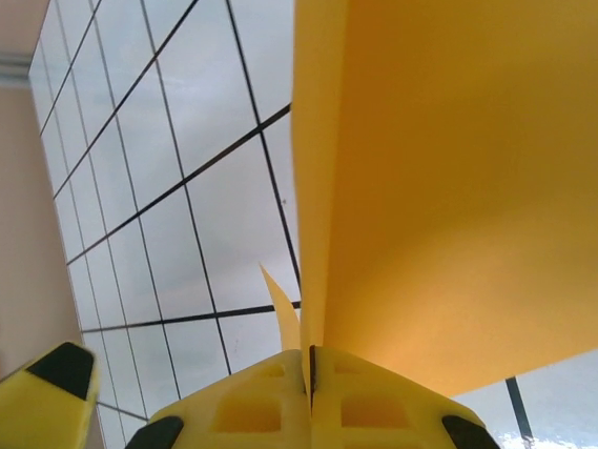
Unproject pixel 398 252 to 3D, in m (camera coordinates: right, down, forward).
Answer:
(0.037, 0.010, 0.152)

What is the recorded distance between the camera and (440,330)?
0.499ft

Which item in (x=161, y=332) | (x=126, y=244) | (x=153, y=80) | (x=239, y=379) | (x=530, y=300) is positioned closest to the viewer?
(x=239, y=379)

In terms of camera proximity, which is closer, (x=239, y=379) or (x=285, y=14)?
(x=239, y=379)

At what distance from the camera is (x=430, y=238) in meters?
0.146

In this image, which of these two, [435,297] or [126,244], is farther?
[126,244]

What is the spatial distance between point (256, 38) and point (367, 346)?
168mm

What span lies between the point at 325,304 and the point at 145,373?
0.334m

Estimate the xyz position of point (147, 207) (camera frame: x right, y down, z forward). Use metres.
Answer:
(-0.132, -0.015, 0.363)

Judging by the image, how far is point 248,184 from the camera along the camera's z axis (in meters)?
0.248

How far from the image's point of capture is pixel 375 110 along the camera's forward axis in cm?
14.7

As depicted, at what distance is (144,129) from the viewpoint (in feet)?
1.135

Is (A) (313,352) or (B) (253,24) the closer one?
(A) (313,352)

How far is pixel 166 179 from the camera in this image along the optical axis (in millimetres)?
329

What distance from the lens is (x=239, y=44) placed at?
0.236 meters

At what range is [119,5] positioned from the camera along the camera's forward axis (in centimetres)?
35.1

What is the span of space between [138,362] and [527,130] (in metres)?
0.430

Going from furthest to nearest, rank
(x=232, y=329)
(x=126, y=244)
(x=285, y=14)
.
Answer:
1. (x=126, y=244)
2. (x=232, y=329)
3. (x=285, y=14)

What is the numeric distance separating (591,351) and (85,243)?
533 mm

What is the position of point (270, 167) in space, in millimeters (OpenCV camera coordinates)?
(-16, -32, 231)

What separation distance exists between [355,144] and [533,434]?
0.120m

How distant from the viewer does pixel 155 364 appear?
402mm

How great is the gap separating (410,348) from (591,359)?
5.7cm
